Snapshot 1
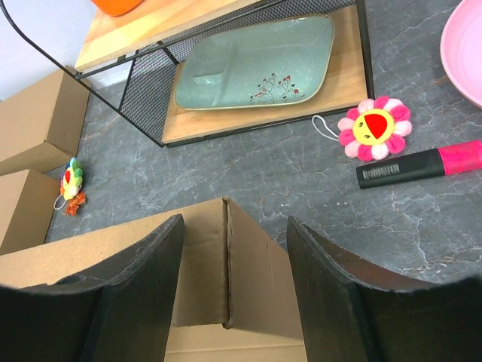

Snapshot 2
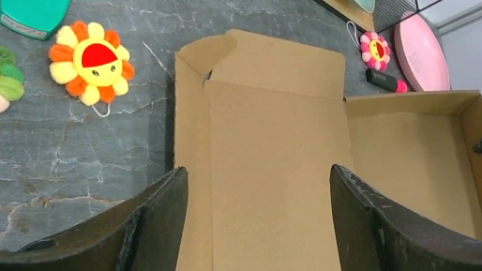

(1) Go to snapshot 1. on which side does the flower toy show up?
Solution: Left.
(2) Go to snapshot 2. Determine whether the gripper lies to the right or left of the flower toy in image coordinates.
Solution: Right.
